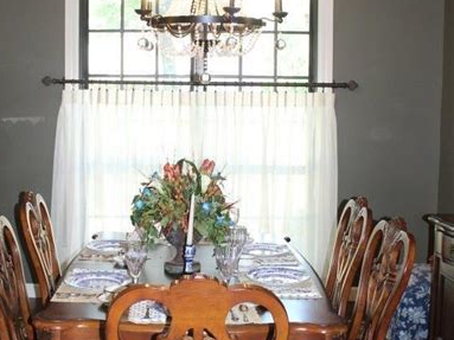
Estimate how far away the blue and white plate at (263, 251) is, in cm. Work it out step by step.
Edges: (243, 250), (289, 251)
Actual size ≈ 21.9 cm
Apparent size = √((289 − 243)² + (251 − 250)²) = 46 px
Focal length ≈ 750 px
Depth = focal length × actual size / apparent size = 750 × 21.9 / 46 = 357.1 cm
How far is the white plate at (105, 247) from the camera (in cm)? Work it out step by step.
Edges: (85, 247), (124, 249)
Actual size ≈ 18.9 cm
Apparent size = √((124 − 85)² + (249 − 247)²) = 39 px
Depth = focal length × actual size / apparent size = 750 × 18.9 / 39 = 363.5 cm
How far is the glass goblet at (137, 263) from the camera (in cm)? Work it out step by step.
Edges: (136, 247), (134, 283)
Actual size ≈ 13.6 cm
Apparent size = √((136 − 134)² + (283 − 247)²) = 36 px
Depth = focal length × actual size / apparent size = 750 × 13.6 / 36 = 283.3 cm
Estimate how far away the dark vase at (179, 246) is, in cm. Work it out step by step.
Edges: (178, 228), (178, 278)
Actual size ≈ 20.4 cm
Apparent size = 278 − 228 = 50 px
Depth = focal length × actual size / apparent size = 750 × 20.4 / 50 = 306.0 cm
